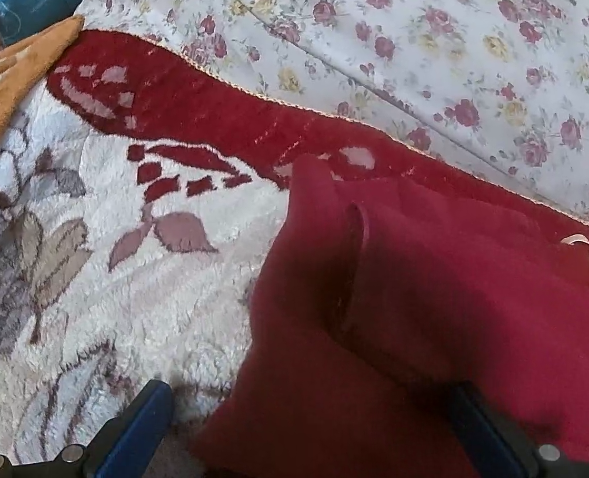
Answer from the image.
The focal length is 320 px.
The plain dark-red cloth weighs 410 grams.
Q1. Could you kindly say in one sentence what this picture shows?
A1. The picture shows a gripper's fingertips at a folded dark-red cloth resting on a patterned plush blanket, with floral fabric behind it.

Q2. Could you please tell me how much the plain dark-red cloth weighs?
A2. 410 grams

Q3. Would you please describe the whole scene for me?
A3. A plain dark-red piece of cloth lies folded on a plush blanket with a pale ground, a red border and leaf-like designs. Behind it is a light fabric printed with small flowers, and a bit of orange-brown material shows at the left edge. The dark tips of a gripper reach in from the bottom of the view.

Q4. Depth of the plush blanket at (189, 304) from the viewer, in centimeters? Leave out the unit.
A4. 15.0

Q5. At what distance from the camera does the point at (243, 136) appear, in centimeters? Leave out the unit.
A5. 27.9

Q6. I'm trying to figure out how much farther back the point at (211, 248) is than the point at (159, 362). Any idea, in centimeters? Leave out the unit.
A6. 5.6

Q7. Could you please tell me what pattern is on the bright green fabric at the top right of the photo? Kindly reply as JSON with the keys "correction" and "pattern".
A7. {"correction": "The fabric at the top right is white or off-white, not bright green.", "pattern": "small floral print"}

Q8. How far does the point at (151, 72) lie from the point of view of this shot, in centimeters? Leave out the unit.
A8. 27.3

